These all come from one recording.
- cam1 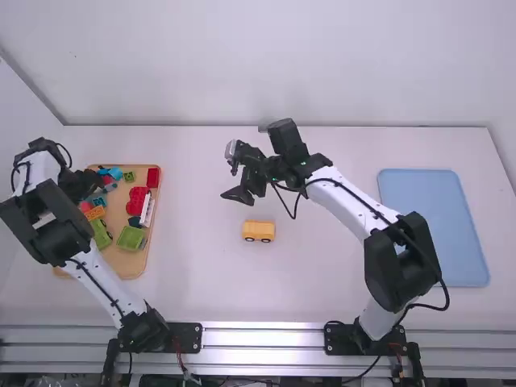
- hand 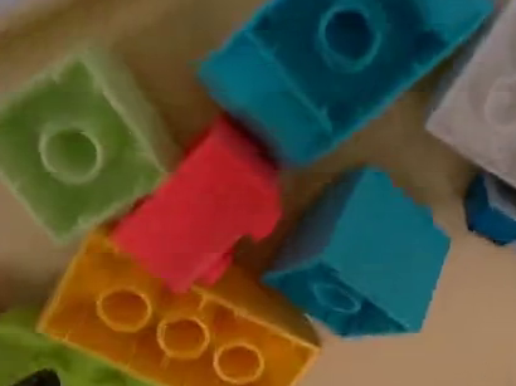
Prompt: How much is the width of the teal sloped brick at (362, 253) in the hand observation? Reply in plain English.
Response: The teal sloped brick at (362, 253) in the hand observation is approximately 1.6 inches in width.

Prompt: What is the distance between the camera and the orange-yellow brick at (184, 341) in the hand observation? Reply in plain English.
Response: From where the picture was taken, the orange-yellow brick at (184, 341) in the hand observation is about 5.0 inches away.

